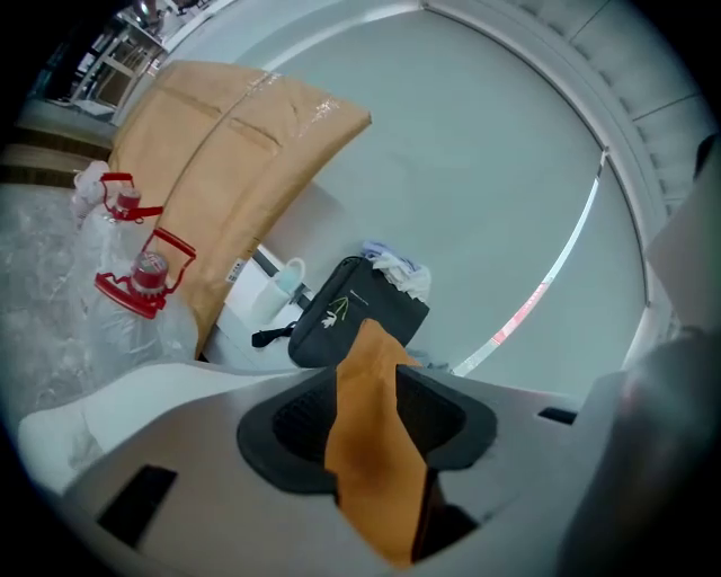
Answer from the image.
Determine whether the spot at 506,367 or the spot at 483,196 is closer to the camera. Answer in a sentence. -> When the spot at 506,367 and the spot at 483,196 are compared by distance to the camera, the closer is the spot at 483,196.
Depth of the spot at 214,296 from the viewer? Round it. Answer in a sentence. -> Seen from the camera, the spot at 214,296 lies at a depth of 35 centimeters.
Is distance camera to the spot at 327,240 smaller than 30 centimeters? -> No
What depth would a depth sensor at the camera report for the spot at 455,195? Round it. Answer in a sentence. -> From the lens, the spot at 455,195 is about 54 centimeters away.
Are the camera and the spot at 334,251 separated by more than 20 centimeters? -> Yes
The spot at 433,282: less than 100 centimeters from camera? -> Yes
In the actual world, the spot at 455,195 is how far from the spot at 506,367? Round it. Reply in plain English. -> Straight-line distance, the spot at 455,195 to the spot at 506,367: 82 centimeters.
